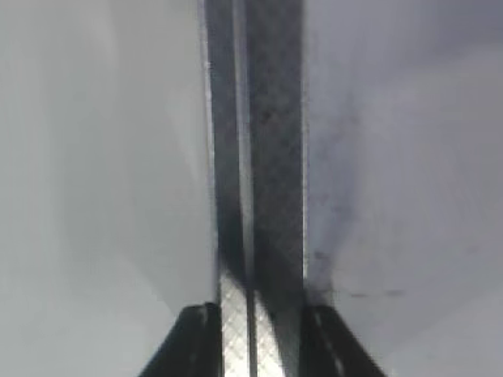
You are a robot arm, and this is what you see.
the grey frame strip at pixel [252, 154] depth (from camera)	0.110 m
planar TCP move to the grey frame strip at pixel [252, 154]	Left 0.001 m, up 0.038 m
